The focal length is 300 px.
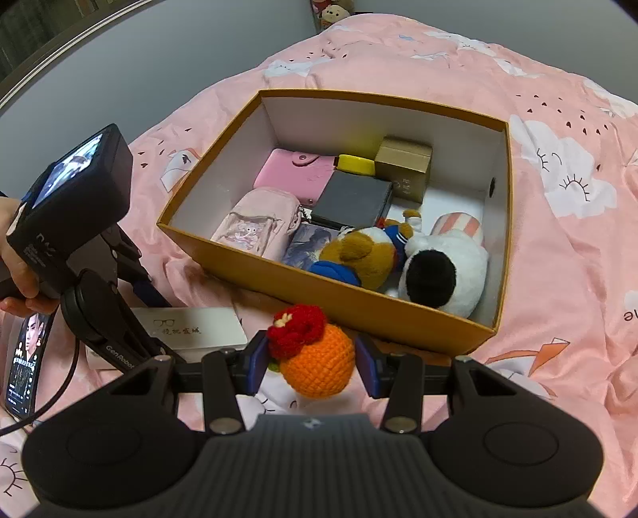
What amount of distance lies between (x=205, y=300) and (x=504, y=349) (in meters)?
0.308

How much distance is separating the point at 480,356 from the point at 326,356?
0.180 meters

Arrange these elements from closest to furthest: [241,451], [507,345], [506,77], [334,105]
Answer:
[241,451], [507,345], [334,105], [506,77]

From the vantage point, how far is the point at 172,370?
0.268ft

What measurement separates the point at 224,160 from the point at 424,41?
67.5 cm

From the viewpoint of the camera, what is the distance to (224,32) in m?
1.086

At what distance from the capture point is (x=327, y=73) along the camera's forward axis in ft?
1.350

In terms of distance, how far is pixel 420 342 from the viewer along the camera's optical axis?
236mm

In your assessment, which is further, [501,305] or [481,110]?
[481,110]

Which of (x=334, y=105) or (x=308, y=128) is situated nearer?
(x=334, y=105)

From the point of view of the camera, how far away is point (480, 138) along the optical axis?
0.256 metres

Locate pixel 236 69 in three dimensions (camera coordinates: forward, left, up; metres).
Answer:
(1.281, 0.421, 1.063)

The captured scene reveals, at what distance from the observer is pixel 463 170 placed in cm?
30.8

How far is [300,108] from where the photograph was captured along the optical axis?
327 mm

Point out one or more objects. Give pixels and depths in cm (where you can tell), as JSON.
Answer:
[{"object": "phone", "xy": [24, 359]}, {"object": "box", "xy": [358, 302], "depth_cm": 20.7}, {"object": "pink pouch", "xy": [255, 225], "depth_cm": 32.4}, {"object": "red flower", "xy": [297, 333], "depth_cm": 12.6}]

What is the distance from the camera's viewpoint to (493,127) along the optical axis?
0.772 feet

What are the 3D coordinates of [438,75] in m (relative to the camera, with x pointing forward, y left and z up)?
(0.368, -0.193, 0.309)

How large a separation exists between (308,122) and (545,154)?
0.346 meters
